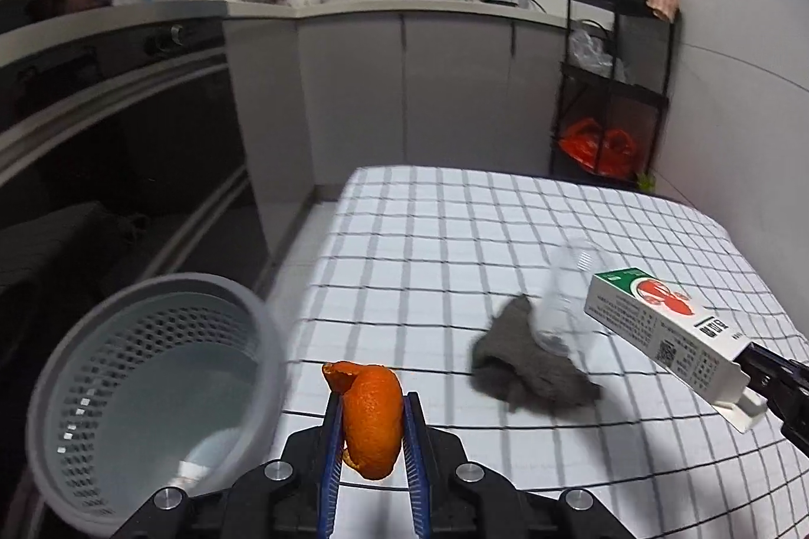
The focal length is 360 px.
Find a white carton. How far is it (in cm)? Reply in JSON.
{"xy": [674, 341], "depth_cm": 12.6}
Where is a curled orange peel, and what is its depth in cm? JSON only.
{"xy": [370, 424], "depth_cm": 10.4}
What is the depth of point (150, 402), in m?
0.386
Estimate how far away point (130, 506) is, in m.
0.289
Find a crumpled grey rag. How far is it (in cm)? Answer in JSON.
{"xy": [532, 364], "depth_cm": 22.6}
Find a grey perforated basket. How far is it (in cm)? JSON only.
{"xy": [150, 388], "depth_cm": 38.2}
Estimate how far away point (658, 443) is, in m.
0.199
